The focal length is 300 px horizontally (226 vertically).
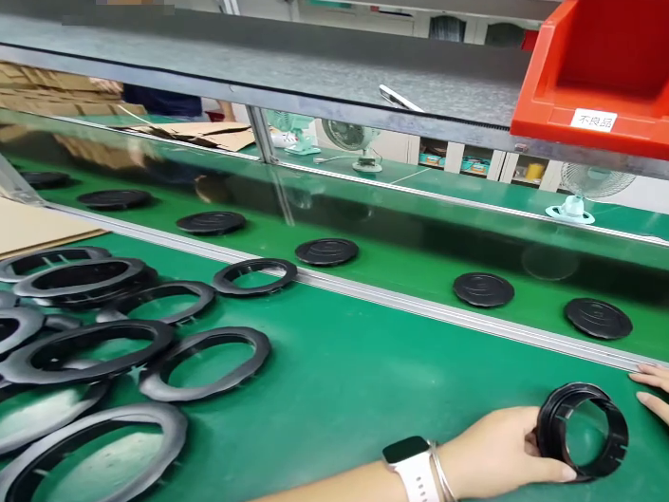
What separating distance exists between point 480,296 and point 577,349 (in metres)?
0.20

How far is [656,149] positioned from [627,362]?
0.41m

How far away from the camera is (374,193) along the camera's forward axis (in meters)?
1.40

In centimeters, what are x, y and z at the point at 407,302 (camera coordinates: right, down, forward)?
(11.3, 11.7, 50.1)

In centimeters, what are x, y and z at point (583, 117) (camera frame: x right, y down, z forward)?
(20.3, -15.9, 20.0)

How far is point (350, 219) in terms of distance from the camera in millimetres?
1382

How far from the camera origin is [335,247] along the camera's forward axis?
67.6cm

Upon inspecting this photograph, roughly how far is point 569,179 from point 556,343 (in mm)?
712

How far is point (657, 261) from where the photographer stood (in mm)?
618

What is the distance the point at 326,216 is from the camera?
151.2 centimetres

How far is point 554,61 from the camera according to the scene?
273 millimetres

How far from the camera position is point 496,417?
0.26 metres

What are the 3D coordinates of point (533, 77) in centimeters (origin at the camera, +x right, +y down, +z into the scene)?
(15.7, -19.9, 21.2)

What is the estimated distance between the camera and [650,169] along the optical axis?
0.19 meters

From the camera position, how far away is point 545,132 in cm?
22.2
